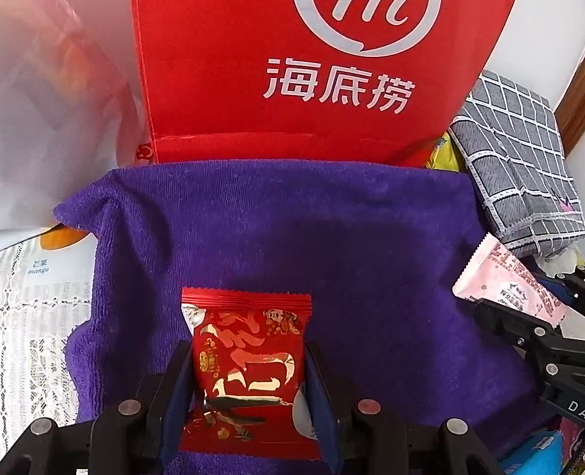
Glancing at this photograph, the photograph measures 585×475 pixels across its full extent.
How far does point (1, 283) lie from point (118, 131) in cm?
13.3

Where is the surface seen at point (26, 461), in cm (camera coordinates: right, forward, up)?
(-6.3, 3.6, -5.3)

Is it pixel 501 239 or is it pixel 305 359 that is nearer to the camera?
pixel 305 359

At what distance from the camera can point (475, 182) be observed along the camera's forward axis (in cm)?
23.2

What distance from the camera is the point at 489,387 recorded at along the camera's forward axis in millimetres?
169

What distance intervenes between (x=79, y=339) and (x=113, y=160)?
0.12 metres

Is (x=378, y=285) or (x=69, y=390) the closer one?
(x=69, y=390)

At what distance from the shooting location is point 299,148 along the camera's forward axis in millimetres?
199

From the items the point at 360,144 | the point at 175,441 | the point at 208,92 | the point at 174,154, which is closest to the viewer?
the point at 175,441

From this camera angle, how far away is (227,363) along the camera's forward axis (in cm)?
9.5

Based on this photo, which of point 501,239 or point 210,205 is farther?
point 501,239

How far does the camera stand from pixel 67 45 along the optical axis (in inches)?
4.20

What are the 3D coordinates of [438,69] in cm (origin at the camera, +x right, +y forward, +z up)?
(9.9, 16.1, 11.1)

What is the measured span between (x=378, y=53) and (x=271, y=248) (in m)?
0.14

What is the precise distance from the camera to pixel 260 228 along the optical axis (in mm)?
194

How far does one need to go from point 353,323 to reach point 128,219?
14.3 cm

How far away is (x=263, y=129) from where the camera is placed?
0.593 feet

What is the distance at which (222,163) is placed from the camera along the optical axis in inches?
7.04

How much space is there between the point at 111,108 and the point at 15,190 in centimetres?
8.0

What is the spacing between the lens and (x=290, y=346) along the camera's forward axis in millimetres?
105

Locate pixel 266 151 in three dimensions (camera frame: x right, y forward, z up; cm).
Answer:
(-1.6, 19.3, 5.6)

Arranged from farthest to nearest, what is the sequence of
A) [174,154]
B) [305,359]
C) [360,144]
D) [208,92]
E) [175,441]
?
[360,144] > [174,154] > [208,92] > [305,359] > [175,441]

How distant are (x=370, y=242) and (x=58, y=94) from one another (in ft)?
0.71
